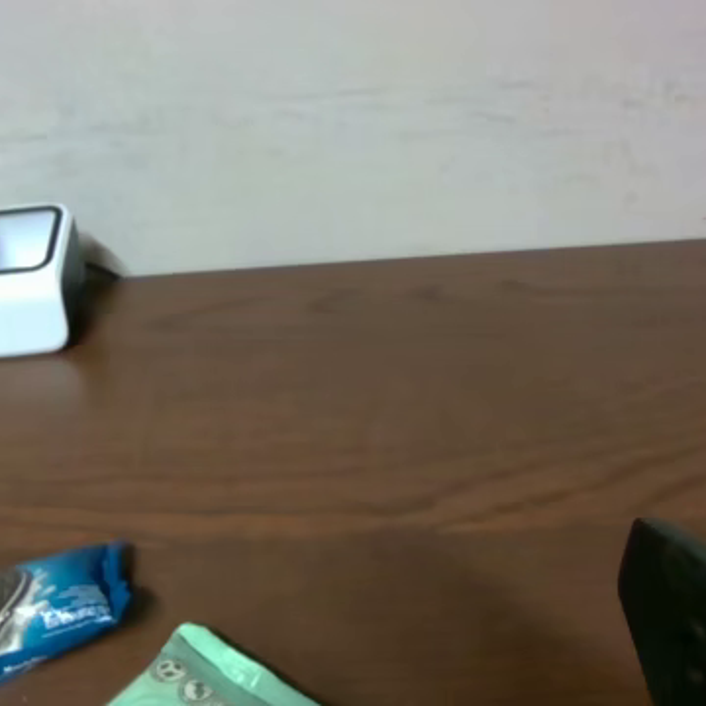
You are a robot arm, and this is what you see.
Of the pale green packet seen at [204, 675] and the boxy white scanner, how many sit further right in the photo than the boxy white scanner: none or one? One
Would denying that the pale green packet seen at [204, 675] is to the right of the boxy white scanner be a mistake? Yes
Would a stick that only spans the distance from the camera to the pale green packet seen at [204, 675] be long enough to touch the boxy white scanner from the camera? No
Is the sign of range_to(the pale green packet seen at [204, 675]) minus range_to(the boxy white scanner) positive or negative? Negative
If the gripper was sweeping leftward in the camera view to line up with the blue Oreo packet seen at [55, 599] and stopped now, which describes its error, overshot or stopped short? Stopped short
